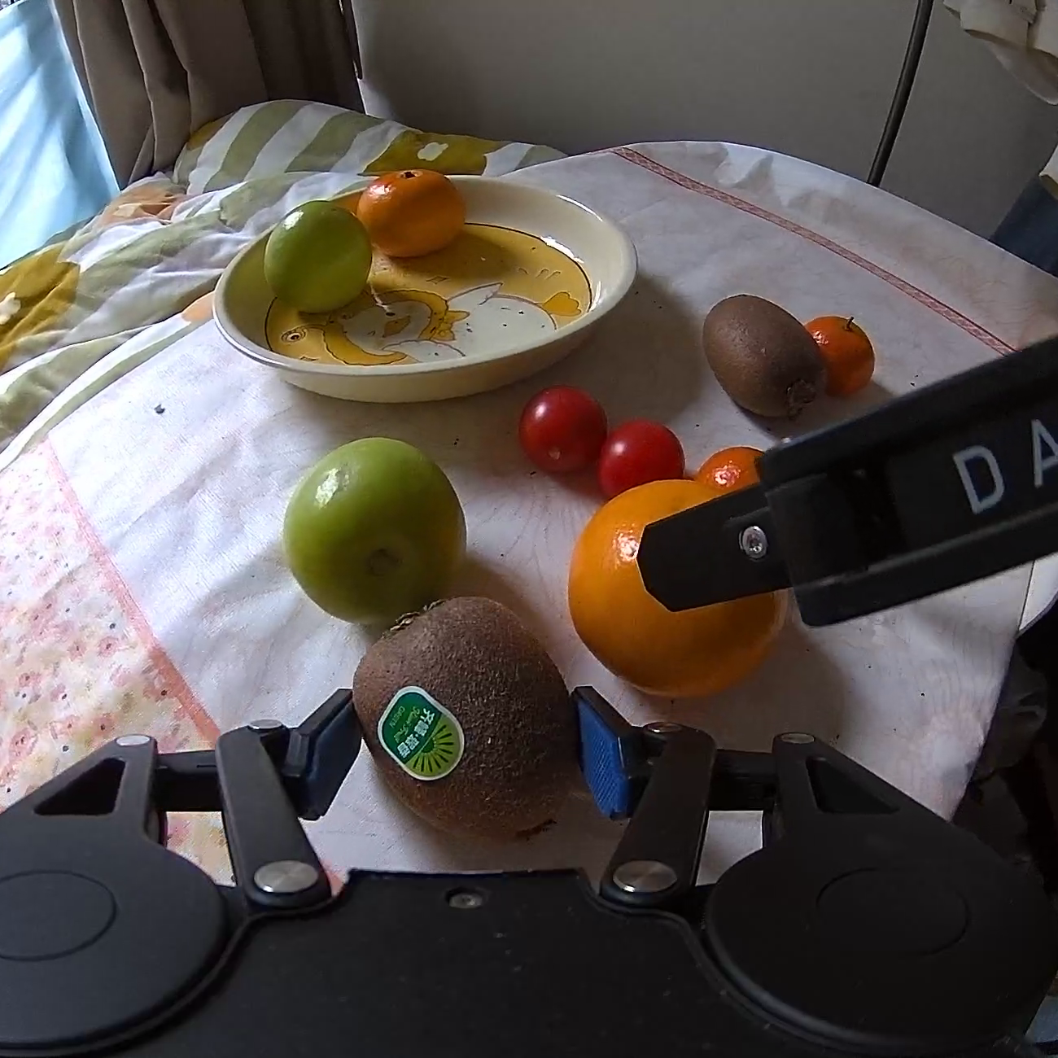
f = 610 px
Switching sharp focus from the kiwi at [504, 766] to the green fruit at [319, 251], should the focus distance move farther or nearer? -> Farther.
To move the green fruit at [319, 251] closer to the middle of the picture, which way would it have to go, right or left? -> Right.
To avoid crossing, the arm entering from the image's right edge should take which object, the green fruit at [319, 251] or the kiwi at [504, 766]? -> The kiwi.
Is `depth(the green apple at [373, 534]) - depth(the green fruit at [319, 251])` negative or positive? -> Negative.
